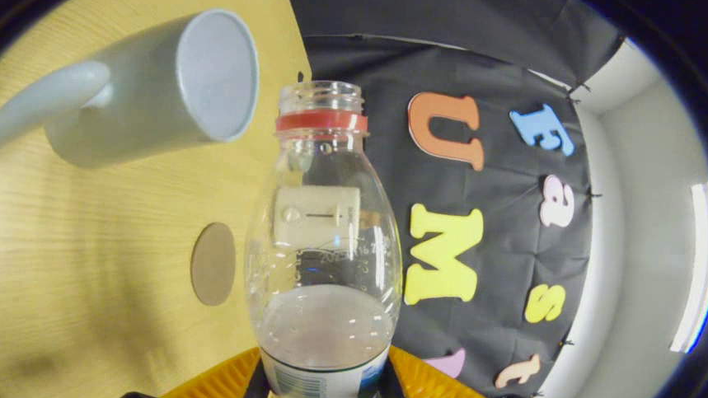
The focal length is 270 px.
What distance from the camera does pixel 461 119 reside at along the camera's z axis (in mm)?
960

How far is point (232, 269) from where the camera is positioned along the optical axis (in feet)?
1.140

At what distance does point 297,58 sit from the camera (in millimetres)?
705

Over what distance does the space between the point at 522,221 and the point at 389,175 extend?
1.934 feet

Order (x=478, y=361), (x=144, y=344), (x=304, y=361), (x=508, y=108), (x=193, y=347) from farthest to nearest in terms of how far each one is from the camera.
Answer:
(x=508, y=108), (x=478, y=361), (x=193, y=347), (x=144, y=344), (x=304, y=361)

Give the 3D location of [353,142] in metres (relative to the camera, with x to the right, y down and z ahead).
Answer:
(0.000, -0.024, 0.098)

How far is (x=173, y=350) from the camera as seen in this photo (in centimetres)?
18.8

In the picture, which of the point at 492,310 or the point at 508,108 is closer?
the point at 492,310

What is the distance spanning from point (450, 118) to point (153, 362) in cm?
110.8

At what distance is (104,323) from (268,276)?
0.562 feet

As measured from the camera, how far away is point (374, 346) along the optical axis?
0.288 feet

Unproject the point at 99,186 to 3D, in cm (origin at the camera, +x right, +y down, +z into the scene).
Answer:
(-18.5, -2.3, 13.4)

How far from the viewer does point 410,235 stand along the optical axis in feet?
2.768

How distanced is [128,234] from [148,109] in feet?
0.524

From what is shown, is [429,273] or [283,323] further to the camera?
[429,273]

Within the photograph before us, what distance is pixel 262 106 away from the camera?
1.608 ft

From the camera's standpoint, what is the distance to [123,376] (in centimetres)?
10.7

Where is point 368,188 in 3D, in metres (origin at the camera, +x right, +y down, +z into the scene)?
(0.005, -0.004, 0.094)

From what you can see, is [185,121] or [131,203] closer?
[185,121]

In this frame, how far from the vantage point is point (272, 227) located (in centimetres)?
8.6

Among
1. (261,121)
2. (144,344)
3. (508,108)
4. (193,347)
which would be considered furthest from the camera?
(508,108)

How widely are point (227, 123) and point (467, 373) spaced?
3.959ft

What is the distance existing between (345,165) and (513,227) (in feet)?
3.440
